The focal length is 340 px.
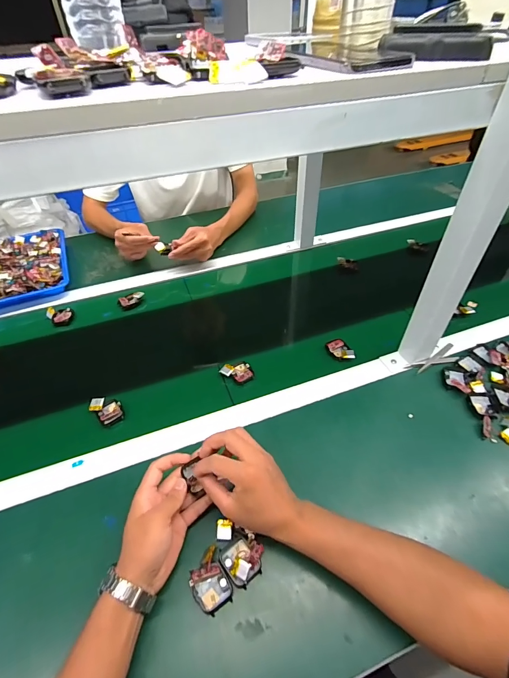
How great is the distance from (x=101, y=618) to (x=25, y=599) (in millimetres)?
132

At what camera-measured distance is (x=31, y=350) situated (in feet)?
3.715

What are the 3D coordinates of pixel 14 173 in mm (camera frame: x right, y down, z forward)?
(-179, -123, 251)

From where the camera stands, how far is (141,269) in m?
0.845

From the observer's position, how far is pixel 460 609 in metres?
0.300

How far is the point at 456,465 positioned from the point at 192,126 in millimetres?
517

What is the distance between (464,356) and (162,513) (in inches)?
21.18

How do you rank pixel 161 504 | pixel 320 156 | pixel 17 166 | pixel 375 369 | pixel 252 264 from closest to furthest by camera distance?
pixel 17 166 → pixel 161 504 → pixel 375 369 → pixel 320 156 → pixel 252 264

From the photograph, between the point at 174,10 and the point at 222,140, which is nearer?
the point at 222,140

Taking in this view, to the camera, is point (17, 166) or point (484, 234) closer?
point (17, 166)

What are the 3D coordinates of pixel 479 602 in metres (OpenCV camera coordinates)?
(0.205, 0.240, 0.306)

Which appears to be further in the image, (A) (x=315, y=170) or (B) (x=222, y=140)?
(A) (x=315, y=170)

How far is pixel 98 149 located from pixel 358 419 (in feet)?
1.533

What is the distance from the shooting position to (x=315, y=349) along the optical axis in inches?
24.65

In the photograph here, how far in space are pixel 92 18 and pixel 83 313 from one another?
1.578 feet

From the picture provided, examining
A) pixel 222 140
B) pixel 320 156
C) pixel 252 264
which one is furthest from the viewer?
pixel 252 264

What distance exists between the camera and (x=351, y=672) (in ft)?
1.078

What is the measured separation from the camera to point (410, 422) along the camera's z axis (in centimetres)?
51.0

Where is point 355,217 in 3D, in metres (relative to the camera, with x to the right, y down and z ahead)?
(0.311, -0.375, 1.038)

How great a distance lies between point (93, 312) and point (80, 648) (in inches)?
22.12

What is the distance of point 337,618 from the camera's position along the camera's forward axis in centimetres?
35.6

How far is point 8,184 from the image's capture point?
25.5 centimetres

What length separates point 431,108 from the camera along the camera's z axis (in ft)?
1.116
